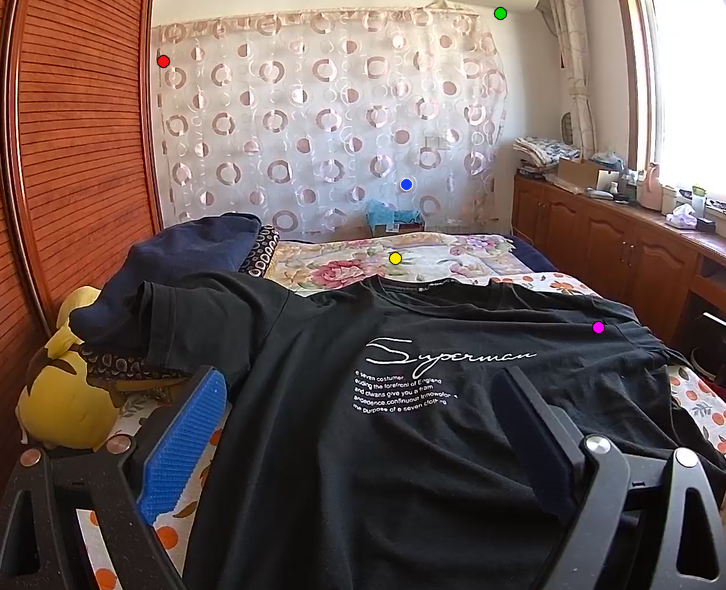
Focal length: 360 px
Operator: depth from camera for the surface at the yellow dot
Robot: About 1.38 m
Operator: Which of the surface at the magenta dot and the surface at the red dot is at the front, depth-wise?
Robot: The surface at the magenta dot
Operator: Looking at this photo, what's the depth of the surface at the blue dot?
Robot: About 2.16 m
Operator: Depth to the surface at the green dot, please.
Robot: About 1.71 m
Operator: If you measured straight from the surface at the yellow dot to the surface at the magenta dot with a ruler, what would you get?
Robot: About 1.03 m
